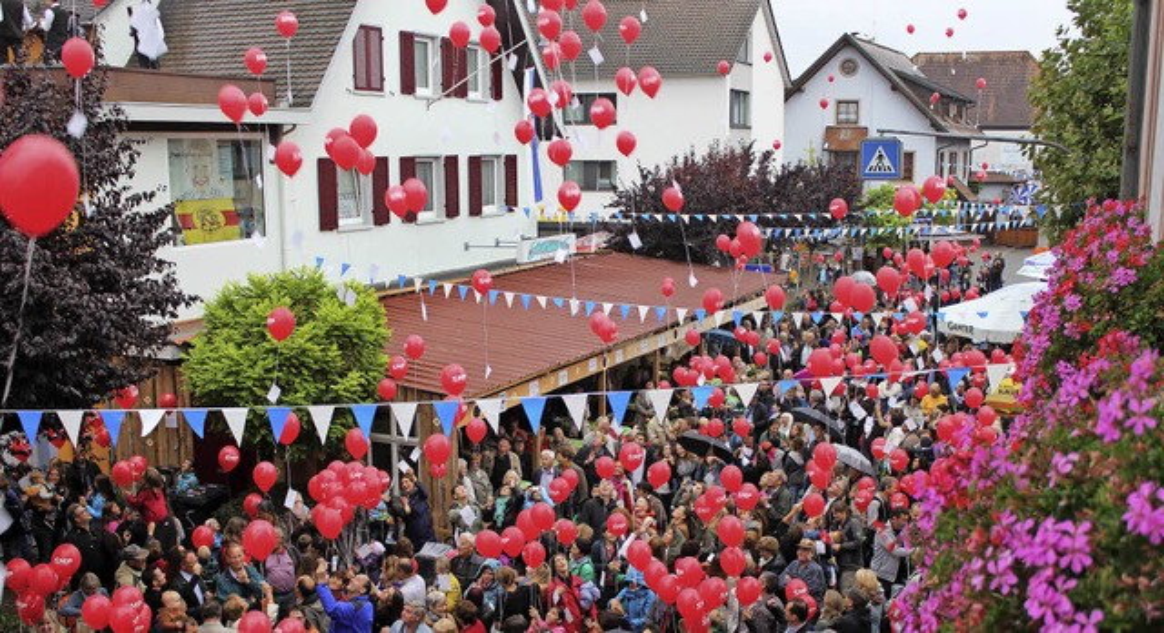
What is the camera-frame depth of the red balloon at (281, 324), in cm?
1244.5
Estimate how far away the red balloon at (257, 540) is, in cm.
1027.3
